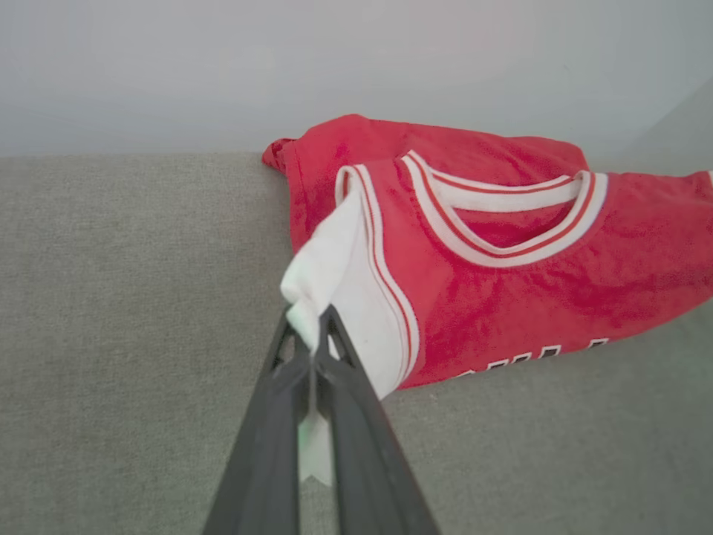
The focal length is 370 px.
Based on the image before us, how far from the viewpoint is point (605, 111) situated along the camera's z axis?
0.45 m

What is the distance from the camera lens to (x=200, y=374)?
0.20 meters

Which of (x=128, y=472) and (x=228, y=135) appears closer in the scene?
(x=128, y=472)

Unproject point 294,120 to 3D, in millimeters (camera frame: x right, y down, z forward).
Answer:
(-66, -157, 381)

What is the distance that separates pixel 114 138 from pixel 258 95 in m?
0.17

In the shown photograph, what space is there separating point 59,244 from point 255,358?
0.511ft

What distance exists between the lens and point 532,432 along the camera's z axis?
0.24 m

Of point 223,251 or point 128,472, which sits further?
point 223,251

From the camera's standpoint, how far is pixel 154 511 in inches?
6.69

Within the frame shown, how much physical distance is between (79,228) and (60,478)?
0.512ft

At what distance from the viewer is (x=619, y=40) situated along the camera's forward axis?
0.37 metres

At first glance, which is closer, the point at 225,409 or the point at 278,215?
the point at 225,409

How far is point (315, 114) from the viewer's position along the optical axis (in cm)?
37.9

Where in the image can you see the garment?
(506, 289)

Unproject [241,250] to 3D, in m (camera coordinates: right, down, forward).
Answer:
(-0.082, -0.011, 0.252)

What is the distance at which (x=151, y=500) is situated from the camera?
171mm

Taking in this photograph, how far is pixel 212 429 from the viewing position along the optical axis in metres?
0.19

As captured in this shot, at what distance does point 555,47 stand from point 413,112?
0.14 meters
